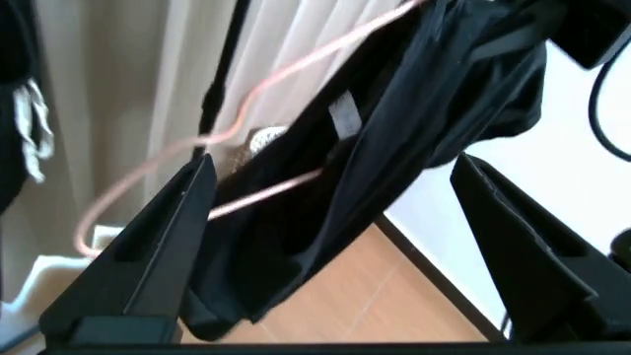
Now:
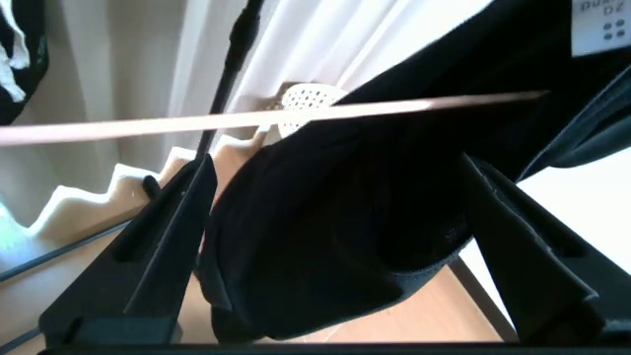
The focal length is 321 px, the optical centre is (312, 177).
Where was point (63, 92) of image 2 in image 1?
[49, 166]
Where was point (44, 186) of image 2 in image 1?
[27, 257]
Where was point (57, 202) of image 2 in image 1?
[38, 273]
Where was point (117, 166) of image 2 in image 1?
[97, 228]
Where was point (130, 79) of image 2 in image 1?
[110, 146]
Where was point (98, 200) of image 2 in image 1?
[80, 265]
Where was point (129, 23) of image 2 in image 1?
[108, 99]
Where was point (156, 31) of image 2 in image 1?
[132, 103]
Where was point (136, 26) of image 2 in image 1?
[114, 101]
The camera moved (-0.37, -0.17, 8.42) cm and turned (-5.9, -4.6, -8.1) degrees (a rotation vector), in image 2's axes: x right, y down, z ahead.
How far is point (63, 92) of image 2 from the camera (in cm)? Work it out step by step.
In image 1: (49, 166)
Lens distortion: small
Corrected for the turn = (49, 166) rotated by (5.9, 4.6, 8.1) degrees = (92, 101)
Disparity in x = 92 − 63 = 29 px
Pixels from centre = 92 − 312 = -220 px
Depth = (focal length × move right − pixels from centre × move ahead) / disparity = (321 × (-0.37) − (-220) × 8.42) / 29 = (-118.77 − (-1852.4)) / 29 = 1733.63 / 29 = 59.8 cm
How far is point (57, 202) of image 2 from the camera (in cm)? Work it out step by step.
In image 1: (38, 273)
Lens distortion: small
Corrected for the turn = (38, 273) rotated by (5.9, 4.6, 8.1) degrees = (77, 199)
Disparity in x = 77 − 57 = 20 px
Pixels from centre = 77 − 312 = -235 px
Depth = (focal length × move right − pixels from centre × move ahead) / disparity = (321 × (-0.37) − (-235) × 8.42) / 20 = (-118.77 − (-1978.7)) / 20 = 1859.93 / 20 = 93.0 cm
